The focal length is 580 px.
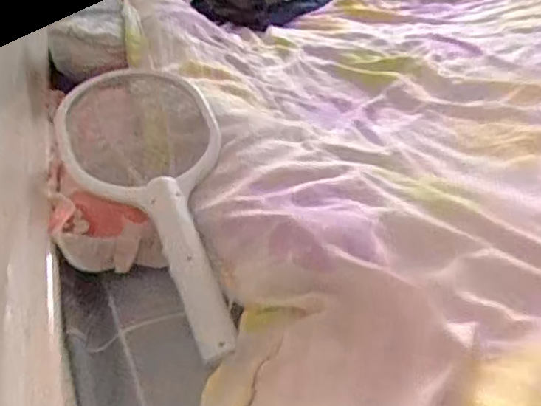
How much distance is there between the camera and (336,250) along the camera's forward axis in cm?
51.9

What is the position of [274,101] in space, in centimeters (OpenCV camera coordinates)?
(0.6, -15.8, 90.0)

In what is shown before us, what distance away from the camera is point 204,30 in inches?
39.39

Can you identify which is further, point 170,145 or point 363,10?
point 363,10

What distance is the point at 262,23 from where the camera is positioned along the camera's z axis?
1.38 meters

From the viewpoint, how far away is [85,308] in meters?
0.56

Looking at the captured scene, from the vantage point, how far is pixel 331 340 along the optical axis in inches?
19.24

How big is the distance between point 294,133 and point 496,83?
442 mm

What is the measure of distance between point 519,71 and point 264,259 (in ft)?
2.50

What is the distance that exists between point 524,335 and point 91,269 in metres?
0.42

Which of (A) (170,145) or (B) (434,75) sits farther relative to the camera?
(B) (434,75)

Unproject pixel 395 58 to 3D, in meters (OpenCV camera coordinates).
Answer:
(0.243, -0.282, 1.128)

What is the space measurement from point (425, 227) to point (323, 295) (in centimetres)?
16.8

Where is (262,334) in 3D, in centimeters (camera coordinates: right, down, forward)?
(-0.7, 11.5, 50.5)

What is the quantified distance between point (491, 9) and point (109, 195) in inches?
49.97

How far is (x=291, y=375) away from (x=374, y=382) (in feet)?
0.22

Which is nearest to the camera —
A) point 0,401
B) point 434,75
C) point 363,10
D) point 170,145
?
point 0,401

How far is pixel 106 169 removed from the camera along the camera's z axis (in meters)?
0.64

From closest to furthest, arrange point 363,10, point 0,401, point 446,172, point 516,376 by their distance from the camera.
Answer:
point 0,401, point 516,376, point 446,172, point 363,10

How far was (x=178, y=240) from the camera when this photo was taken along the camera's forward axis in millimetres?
568

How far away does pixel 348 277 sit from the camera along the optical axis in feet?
1.68

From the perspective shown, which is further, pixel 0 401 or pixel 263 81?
pixel 263 81

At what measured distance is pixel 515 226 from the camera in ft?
2.17
